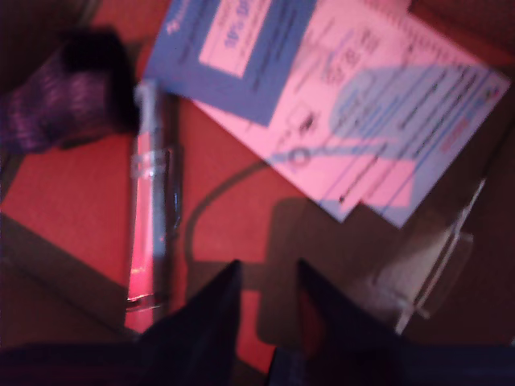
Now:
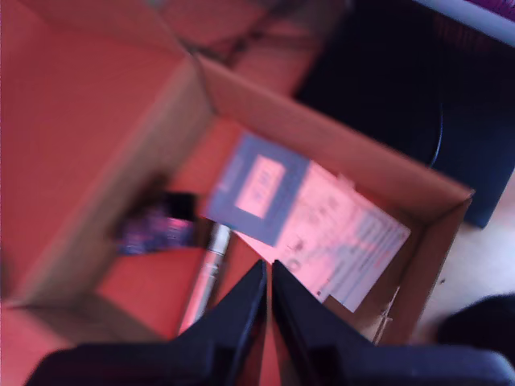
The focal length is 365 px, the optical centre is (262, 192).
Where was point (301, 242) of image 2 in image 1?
[311, 115]
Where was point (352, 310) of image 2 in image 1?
[399, 225]
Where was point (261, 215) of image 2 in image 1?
[242, 72]
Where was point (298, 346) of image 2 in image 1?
on the gripper
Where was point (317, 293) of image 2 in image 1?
[338, 200]
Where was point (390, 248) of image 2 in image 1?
[471, 116]
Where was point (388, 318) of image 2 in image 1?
[461, 236]
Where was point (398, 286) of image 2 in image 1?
[483, 180]
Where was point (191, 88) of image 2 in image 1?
out of view
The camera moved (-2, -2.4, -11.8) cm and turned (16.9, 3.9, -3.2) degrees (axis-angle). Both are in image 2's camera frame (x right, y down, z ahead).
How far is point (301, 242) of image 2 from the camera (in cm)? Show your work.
Same point in image 1: (311, 115)
Lens distortion: small
Without the rotation = (311, 115) rotated by (-16.9, -3.9, 3.2) degrees = (286, 226)
Disparity in y = 226 − 242 = -16 px
Pixels from centre = 226 − 192 = 34 px
Depth = (focal length × move down − pixels from centre × move ahead) ÷ disparity = (365 × (-2.4) − 34 × (-11.8)) ÷ (-16) = (-876 − (-401.2)) ÷ (-16) = -474.8 ÷ (-16) = 29.7 cm
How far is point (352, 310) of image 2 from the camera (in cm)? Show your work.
Same point in image 1: (399, 225)
Lens distortion: small
Without the rotation = (399, 225) rotated by (-16.9, -3.9, 3.2) degrees = (375, 345)
Disparity in y = 345 − 310 = 35 px
Pixels from centre = 345 − 192 = 153 px
Depth = (focal length × move down − pixels from centre × move ahead) ÷ disparity = (365 × (-2.4) − 153 × (-11.8)) ÷ 35 = (-876 − (-1805.4)) ÷ 35 = 929.4 ÷ 35 = 26.6 cm
